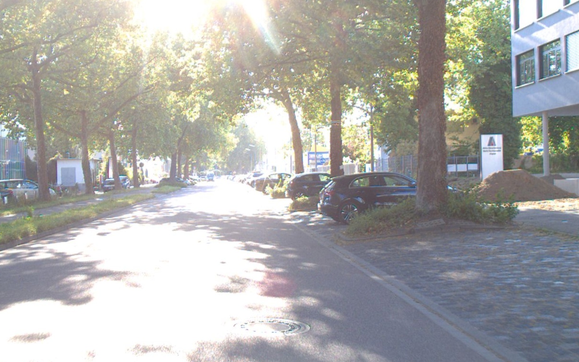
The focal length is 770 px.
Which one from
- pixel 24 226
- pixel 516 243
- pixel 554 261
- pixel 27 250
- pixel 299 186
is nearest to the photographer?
pixel 554 261

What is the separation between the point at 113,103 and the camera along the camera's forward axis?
216 ft

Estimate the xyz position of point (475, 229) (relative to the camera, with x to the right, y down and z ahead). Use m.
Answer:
(3.99, 1.00, 16.84)

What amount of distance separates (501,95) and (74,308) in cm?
7001

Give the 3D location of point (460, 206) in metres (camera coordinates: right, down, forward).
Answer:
(3.90, 0.56, 17.87)

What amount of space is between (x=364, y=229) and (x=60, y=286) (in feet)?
29.0

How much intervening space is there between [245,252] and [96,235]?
21.1 ft

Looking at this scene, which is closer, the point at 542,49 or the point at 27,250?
the point at 27,250

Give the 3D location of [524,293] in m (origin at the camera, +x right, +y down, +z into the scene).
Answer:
(2.79, 1.27, 9.35)

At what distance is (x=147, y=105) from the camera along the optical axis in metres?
67.2

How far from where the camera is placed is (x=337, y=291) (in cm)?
983

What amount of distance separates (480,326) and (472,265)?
420 centimetres

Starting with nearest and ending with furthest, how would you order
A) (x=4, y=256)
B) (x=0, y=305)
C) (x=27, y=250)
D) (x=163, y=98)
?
(x=0, y=305), (x=4, y=256), (x=27, y=250), (x=163, y=98)

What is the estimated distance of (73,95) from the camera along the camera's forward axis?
171 ft

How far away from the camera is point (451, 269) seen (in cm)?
1147

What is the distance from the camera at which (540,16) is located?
4420 centimetres

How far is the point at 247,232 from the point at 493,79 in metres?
59.5

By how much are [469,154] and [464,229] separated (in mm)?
63751

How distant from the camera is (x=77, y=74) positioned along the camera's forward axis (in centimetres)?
4426

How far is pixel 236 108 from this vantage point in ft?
135

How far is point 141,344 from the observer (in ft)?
22.3

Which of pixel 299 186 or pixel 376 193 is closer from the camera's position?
pixel 376 193

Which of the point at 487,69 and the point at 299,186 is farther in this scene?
the point at 487,69
